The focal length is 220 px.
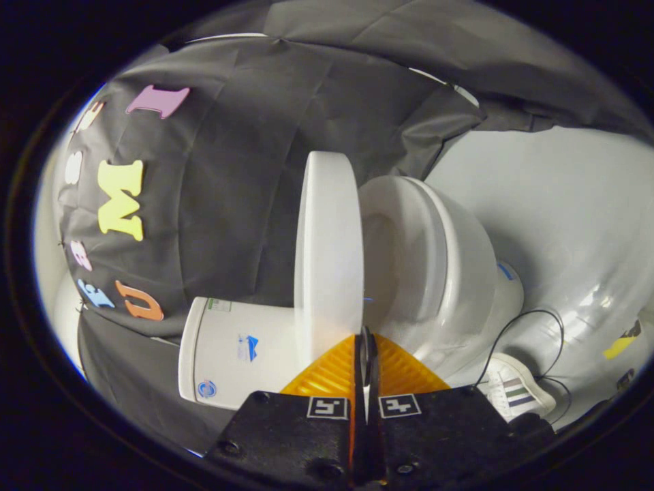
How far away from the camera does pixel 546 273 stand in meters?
0.27

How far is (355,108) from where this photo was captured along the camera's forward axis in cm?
69.8

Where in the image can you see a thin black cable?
[562,329]

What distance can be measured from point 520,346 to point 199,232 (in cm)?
117.9

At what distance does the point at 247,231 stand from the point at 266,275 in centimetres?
29.3

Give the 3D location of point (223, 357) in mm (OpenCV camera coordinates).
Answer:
(-253, 289, 400)

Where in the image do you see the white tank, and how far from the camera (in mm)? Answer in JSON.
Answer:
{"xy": [234, 354], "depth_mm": 418}

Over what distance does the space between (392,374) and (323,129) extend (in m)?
0.91

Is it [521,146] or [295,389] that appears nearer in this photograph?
[295,389]

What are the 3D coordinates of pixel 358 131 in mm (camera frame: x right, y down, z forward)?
(110, -537, 783)

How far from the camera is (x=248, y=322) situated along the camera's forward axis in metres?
0.53

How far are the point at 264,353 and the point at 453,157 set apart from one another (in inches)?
38.56

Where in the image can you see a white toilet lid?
(328, 252)

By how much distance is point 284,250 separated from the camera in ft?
3.44

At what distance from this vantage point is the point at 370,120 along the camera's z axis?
743 millimetres

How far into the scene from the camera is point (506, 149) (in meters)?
0.43

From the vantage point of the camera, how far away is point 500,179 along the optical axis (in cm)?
45.1

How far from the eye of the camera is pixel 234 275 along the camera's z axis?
1.04 m

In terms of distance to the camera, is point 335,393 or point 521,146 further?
point 521,146

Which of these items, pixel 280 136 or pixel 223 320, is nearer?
pixel 223 320
